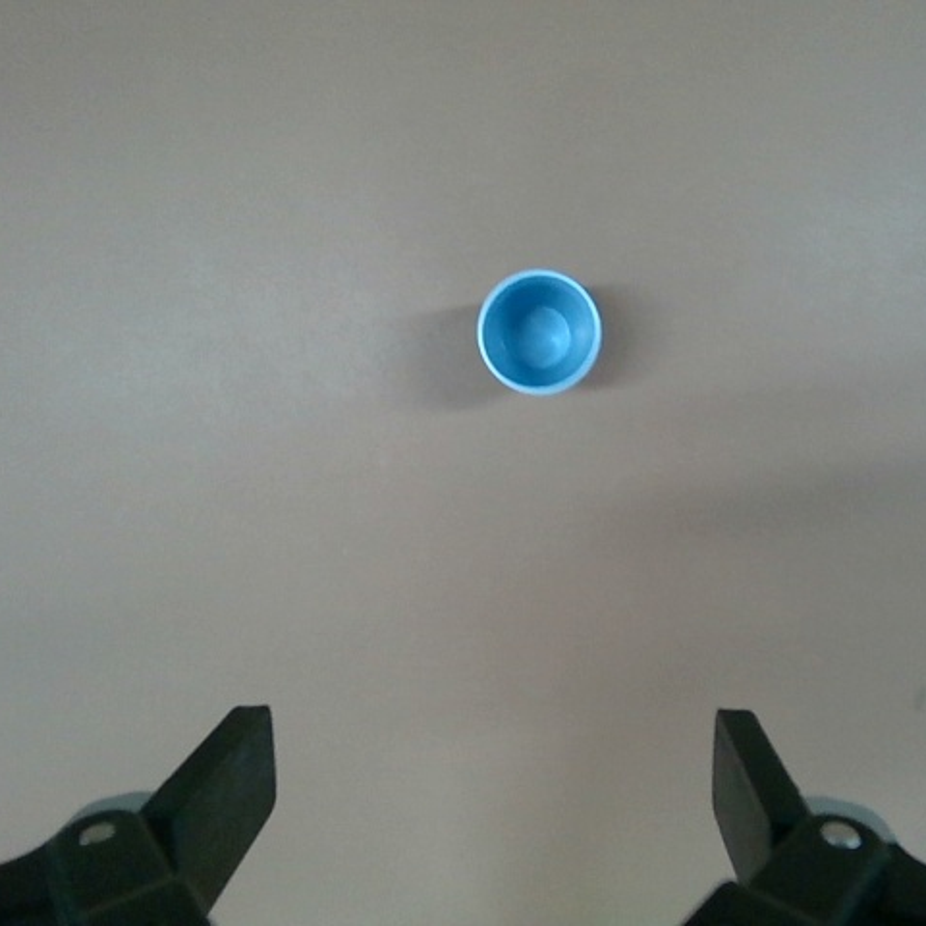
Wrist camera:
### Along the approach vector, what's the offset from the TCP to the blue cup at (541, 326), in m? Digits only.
0.414

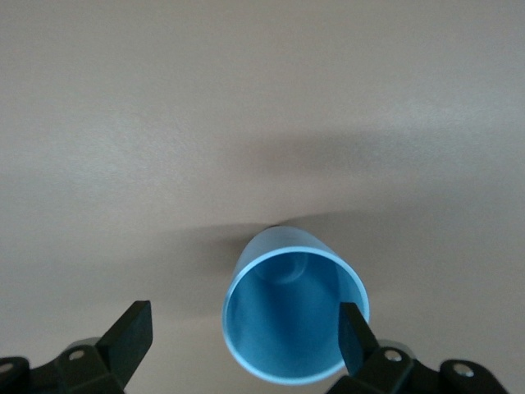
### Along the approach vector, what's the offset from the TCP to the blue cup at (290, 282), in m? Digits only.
0.092

